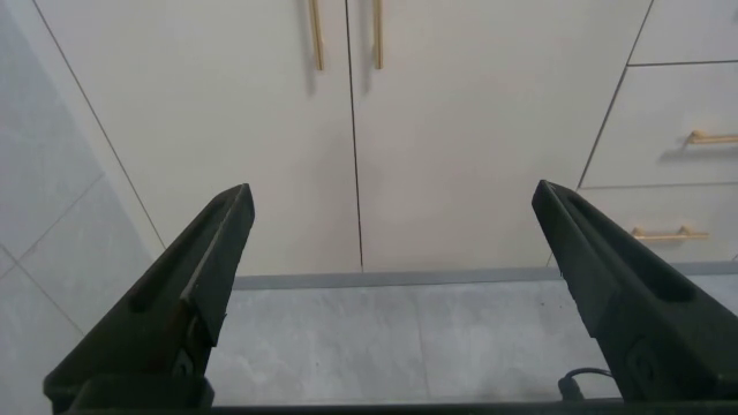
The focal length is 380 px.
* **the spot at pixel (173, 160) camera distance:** 65.0 cm.
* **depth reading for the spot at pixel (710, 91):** 58.8 cm.
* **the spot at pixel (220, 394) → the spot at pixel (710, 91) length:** 102.5 cm.
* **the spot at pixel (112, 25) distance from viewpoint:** 51.7 cm.
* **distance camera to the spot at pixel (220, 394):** 75.5 cm.
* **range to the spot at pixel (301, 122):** 61.1 cm.
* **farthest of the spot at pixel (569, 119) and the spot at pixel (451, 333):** The spot at pixel (451, 333).
